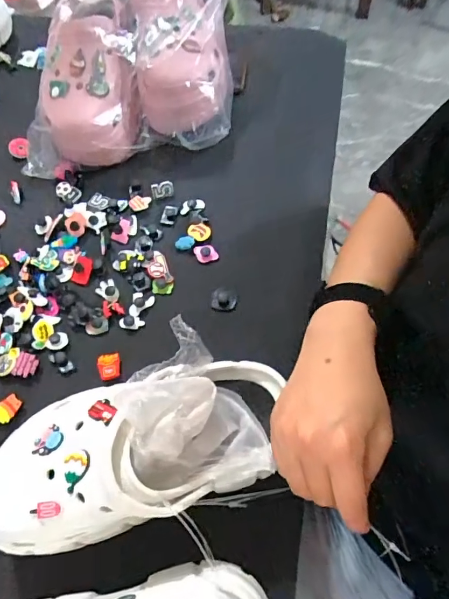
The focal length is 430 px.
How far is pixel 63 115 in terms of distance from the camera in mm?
498

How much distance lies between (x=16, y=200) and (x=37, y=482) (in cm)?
35.7

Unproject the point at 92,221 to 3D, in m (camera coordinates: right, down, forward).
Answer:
(-0.155, -0.093, 0.504)

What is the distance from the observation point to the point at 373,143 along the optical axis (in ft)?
5.282

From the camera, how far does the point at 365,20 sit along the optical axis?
1992 millimetres

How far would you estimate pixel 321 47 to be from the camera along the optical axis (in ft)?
2.165

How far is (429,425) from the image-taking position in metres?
0.474

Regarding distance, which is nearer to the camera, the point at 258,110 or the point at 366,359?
the point at 366,359

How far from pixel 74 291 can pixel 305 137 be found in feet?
1.195

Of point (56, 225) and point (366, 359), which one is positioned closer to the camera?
point (366, 359)

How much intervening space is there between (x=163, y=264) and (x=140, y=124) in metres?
0.198

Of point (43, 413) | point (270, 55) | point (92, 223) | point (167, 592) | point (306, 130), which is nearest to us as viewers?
point (167, 592)

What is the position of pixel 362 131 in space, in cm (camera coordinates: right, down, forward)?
(50.9, -61.8, 157.5)

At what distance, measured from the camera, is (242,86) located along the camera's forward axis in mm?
602

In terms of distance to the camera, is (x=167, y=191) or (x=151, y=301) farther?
(x=167, y=191)

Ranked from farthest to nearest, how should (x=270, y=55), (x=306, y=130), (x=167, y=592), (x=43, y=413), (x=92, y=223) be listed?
(x=270, y=55)
(x=306, y=130)
(x=92, y=223)
(x=43, y=413)
(x=167, y=592)

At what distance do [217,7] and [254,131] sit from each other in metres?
0.146

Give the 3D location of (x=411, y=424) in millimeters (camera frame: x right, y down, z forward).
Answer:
(211, 140, 481)

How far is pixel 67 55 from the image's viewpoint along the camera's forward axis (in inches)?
19.59

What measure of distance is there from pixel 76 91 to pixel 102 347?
301mm

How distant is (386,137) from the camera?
1638mm

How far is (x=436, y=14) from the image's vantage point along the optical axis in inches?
80.64

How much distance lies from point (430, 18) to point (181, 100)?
2.180 meters
